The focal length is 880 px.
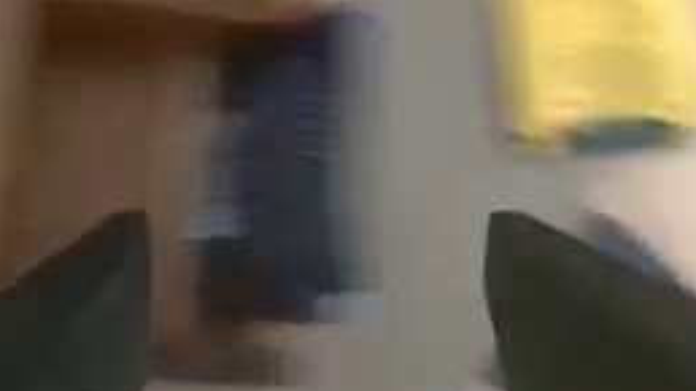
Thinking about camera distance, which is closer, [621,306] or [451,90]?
[621,306]

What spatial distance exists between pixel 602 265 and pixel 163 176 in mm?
156

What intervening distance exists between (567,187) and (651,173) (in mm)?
30

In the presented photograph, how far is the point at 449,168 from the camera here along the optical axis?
0.27 metres

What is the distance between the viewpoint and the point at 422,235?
10.28 inches

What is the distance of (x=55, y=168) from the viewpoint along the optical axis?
0.22 meters

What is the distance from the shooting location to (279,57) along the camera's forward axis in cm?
20.9

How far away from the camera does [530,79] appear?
275mm

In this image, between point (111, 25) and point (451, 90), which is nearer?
point (111, 25)

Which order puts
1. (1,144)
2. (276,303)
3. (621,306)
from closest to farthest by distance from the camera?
(621,306) < (276,303) < (1,144)

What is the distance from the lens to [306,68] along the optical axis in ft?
0.65

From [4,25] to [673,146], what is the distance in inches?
8.06

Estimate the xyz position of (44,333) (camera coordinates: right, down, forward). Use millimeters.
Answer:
(-25, 11, 70)

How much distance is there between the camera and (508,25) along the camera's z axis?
0.28m

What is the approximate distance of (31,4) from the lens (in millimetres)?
191

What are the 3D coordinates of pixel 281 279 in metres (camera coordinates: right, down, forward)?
(-0.015, 0.018, 0.198)

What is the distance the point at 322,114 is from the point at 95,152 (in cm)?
7.2

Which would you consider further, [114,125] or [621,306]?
[114,125]

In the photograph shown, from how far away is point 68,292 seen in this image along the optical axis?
7.8 centimetres

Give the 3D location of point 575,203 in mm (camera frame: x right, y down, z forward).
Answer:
(68, 2, 278)

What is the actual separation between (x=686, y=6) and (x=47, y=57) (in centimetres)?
20.1

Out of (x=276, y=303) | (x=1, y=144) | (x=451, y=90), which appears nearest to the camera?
(x=276, y=303)

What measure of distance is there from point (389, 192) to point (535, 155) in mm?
49
